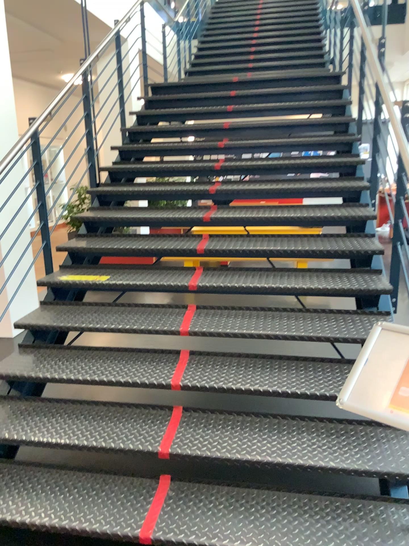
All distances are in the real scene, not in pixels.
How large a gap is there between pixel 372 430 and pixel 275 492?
56 centimetres

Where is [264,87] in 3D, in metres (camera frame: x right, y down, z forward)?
(0.60, -1.77, 4.48)

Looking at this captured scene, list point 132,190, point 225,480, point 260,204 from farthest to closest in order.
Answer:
point 132,190
point 260,204
point 225,480

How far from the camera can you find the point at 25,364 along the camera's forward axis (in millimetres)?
2439

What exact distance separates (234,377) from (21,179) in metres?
2.85

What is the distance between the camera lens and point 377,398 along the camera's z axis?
1.20 m

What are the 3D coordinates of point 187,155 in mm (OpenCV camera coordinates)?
(-142, -975, 3971)

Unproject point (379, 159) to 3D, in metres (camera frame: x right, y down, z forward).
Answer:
(1.29, -0.79, 3.34)

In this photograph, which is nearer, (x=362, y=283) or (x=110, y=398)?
(x=110, y=398)

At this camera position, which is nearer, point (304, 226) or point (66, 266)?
point (304, 226)

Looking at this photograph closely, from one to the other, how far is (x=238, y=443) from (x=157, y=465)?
473mm

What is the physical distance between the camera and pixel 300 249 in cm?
286

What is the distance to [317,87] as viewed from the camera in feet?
14.0

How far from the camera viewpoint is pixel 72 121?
3473 millimetres

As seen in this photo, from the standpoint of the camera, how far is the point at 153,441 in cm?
205

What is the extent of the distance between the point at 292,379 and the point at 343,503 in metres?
0.57

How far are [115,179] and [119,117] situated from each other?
860mm

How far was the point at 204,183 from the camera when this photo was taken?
3.54m

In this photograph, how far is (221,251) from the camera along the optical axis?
298 centimetres

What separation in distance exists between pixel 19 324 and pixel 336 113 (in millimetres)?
3212

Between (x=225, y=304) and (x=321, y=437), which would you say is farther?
(x=225, y=304)

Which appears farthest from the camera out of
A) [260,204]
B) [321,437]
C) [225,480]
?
[260,204]

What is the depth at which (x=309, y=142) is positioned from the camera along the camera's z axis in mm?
3947
